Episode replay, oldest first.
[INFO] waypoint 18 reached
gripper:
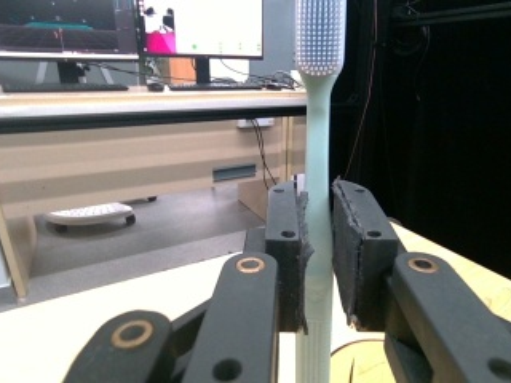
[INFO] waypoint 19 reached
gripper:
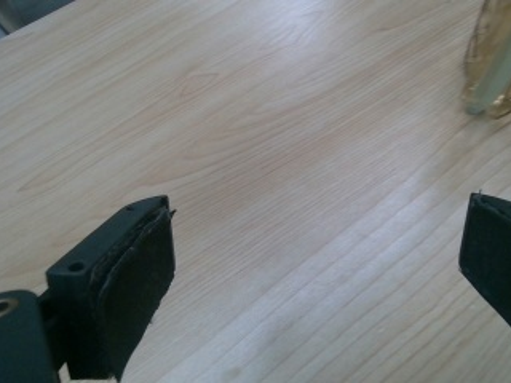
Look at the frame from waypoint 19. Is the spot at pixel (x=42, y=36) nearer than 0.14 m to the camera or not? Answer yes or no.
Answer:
No.
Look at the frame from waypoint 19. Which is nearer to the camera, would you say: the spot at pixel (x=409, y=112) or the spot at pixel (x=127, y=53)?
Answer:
The spot at pixel (x=409, y=112) is closest.
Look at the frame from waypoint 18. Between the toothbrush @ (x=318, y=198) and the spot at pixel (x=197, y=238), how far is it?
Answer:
About 1.93 m apart.
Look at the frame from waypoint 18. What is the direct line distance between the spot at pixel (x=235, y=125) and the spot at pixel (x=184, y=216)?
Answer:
About 0.86 m apart.
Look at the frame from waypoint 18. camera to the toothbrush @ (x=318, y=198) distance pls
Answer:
About 0.12 m from the camera.
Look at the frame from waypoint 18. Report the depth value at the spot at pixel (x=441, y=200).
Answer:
1.38 m from the camera.
